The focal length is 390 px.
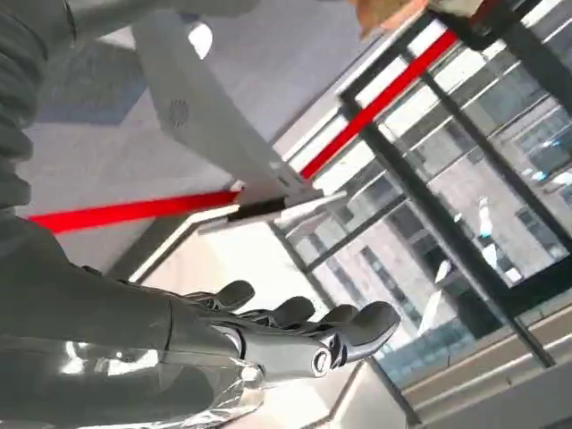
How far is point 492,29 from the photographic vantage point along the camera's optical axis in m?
1.009

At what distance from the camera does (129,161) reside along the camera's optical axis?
2313 millimetres

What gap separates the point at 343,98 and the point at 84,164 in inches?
86.94

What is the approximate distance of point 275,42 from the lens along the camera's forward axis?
2.231 meters

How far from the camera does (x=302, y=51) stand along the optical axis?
8.169 feet

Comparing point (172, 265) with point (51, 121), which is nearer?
point (51, 121)

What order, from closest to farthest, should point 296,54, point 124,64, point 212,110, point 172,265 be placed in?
1. point 212,110
2. point 124,64
3. point 296,54
4. point 172,265

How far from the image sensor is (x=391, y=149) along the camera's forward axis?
3.312 meters

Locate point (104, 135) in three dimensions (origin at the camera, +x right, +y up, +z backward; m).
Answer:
(-0.926, 0.403, -1.981)

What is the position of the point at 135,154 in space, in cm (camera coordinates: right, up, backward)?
(-88.8, 35.6, -229.5)

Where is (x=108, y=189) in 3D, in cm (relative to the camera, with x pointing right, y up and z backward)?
(-111.6, 16.0, -244.7)

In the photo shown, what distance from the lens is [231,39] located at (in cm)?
198.6

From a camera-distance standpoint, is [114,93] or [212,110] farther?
[114,93]

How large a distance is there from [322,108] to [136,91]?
187.3 cm

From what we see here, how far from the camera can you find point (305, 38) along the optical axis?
7.804 ft

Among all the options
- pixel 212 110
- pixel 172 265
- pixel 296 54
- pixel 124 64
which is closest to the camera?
pixel 212 110

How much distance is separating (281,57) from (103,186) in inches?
53.44

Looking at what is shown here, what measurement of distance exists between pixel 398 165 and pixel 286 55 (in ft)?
4.660

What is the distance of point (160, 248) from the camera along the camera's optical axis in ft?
10.797

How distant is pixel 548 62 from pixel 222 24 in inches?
87.33

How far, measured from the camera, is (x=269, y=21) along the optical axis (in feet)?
6.702

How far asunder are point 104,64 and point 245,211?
964 mm

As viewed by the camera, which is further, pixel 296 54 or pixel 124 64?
pixel 296 54
